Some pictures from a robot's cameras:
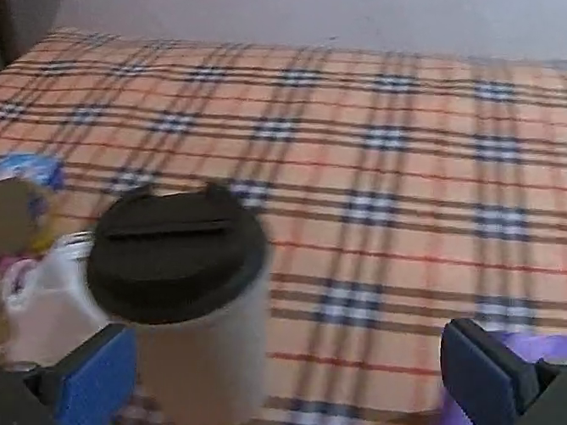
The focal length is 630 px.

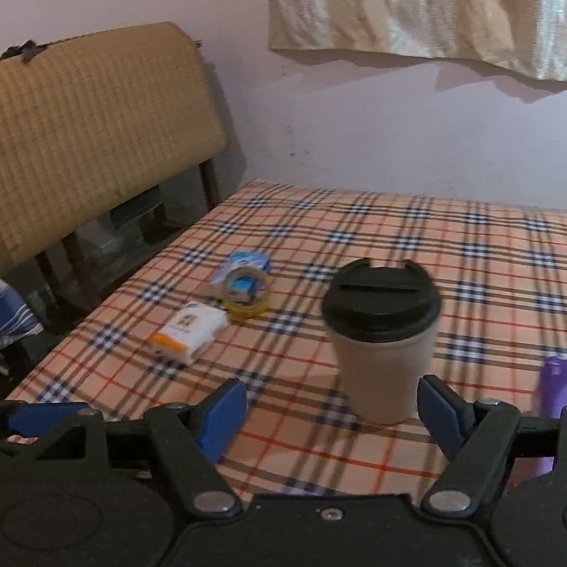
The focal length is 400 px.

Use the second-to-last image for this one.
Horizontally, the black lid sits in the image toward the left.
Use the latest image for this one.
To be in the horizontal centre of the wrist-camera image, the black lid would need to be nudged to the left.
